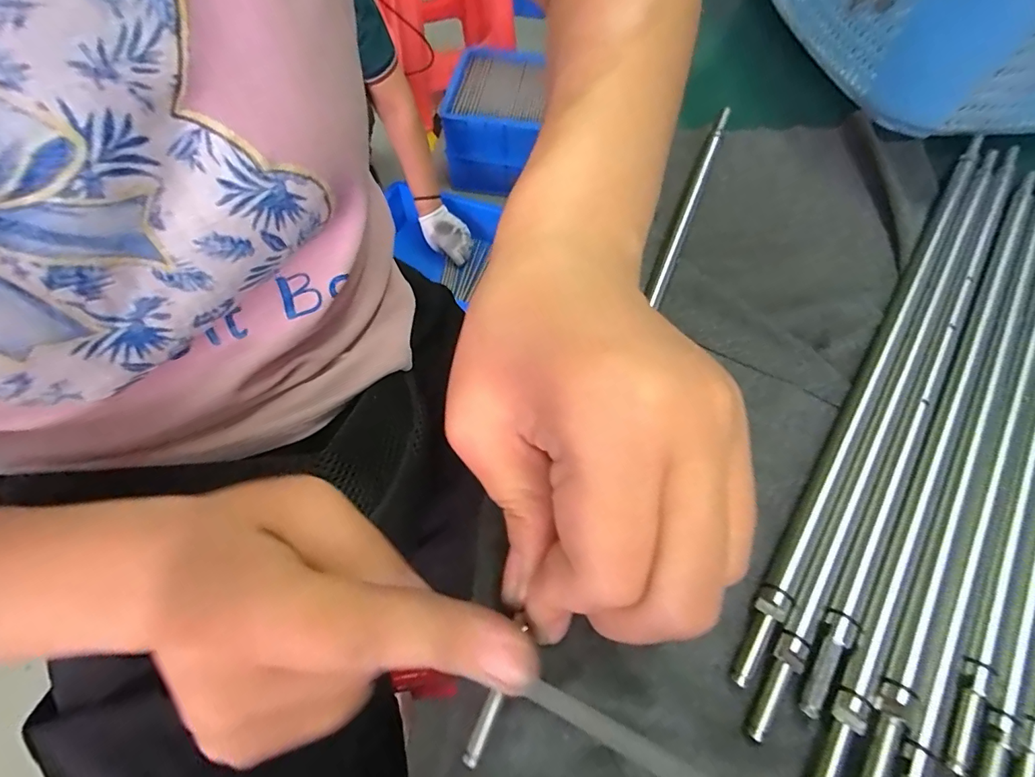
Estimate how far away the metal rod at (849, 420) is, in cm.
17.2
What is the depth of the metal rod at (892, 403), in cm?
16.7
